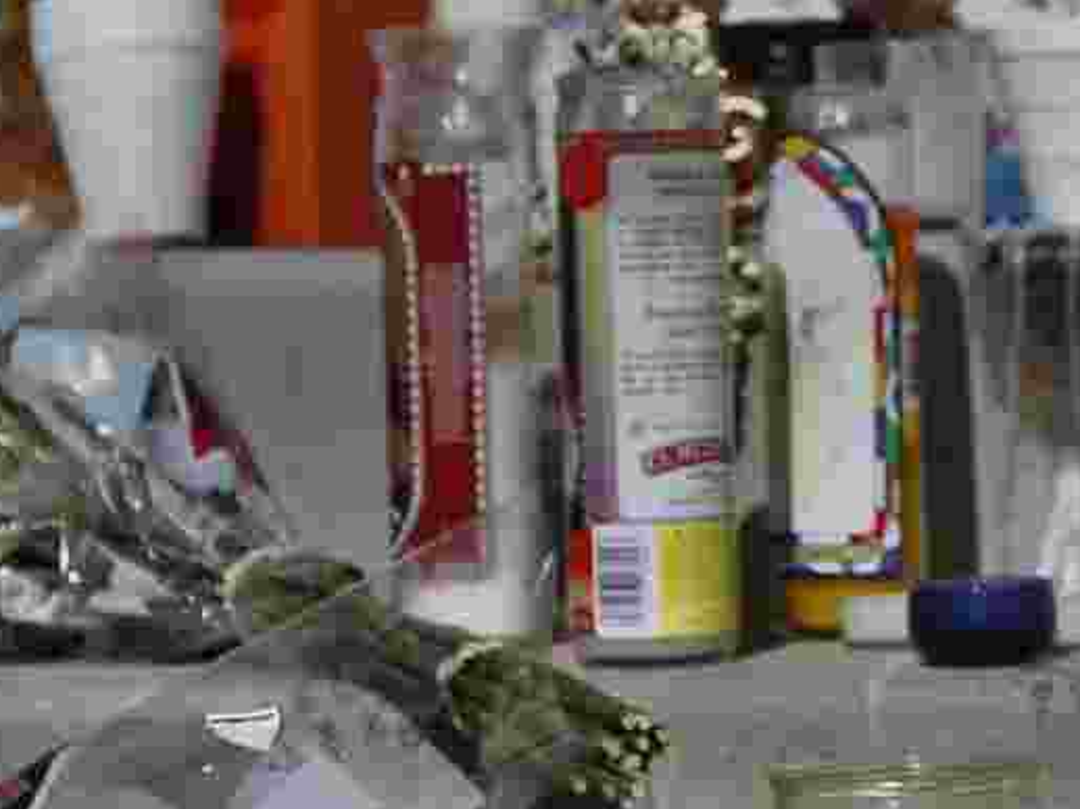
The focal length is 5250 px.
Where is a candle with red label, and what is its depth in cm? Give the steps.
Location: (461, 336)
Edge pixels: (445, 34), (484, 634)
Span in pixels = sqrt((484 - 445)^2 + (634 - 34)^2) = 601 px
Physical span ≈ 21.6 cm
Distance = focal length * physical span / span in pixels = 5250 * 21.6 / 601 = 188.7 cm
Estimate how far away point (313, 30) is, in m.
2.147
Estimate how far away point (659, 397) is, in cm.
183.8
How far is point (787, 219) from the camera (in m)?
1.899
